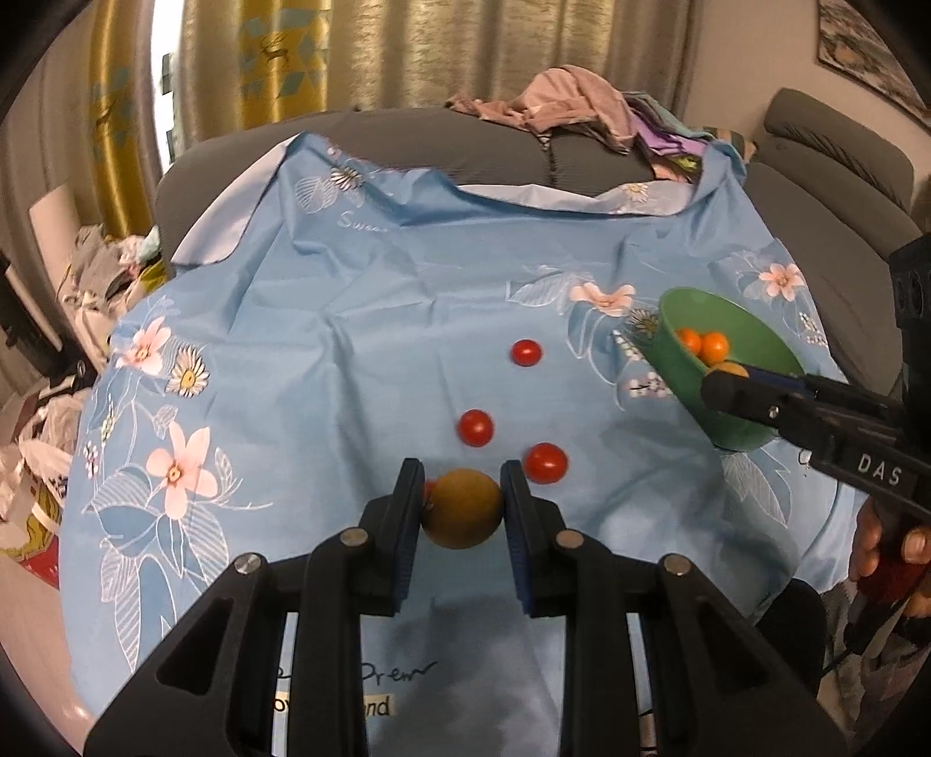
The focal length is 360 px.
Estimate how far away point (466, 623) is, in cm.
16.1
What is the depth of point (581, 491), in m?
0.251
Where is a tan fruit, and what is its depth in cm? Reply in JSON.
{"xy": [464, 510], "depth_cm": 10.1}
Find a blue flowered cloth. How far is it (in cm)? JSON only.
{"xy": [347, 303], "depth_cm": 35.1}
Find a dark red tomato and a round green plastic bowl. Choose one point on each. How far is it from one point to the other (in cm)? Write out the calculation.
Dark red tomato: at (544, 463), depth ~ 24.4 cm
Round green plastic bowl: at (757, 345), depth ~ 33.4 cm
Offset in the image plane ~ 32.4 cm
Depth offset = 33.4 - 24.4 = 9.0 cm
Total distance = sqrt(offset in the image plane**2 + depth offset**2) = sqrt(32.4**2 + 9.0**2) = 33.6 cm
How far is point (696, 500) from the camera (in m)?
0.226
